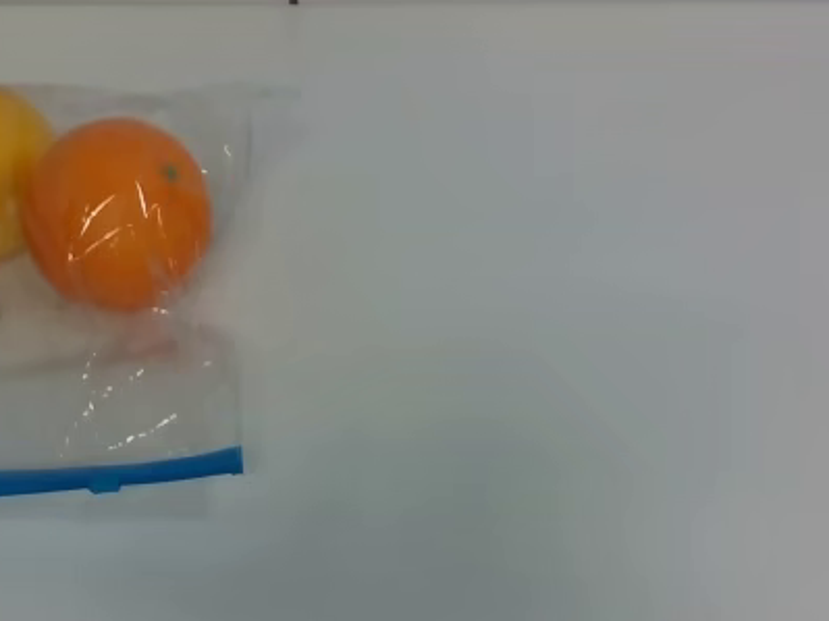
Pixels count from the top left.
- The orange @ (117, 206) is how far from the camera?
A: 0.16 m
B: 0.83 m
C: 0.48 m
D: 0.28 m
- C
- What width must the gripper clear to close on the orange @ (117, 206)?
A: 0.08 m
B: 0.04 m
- A
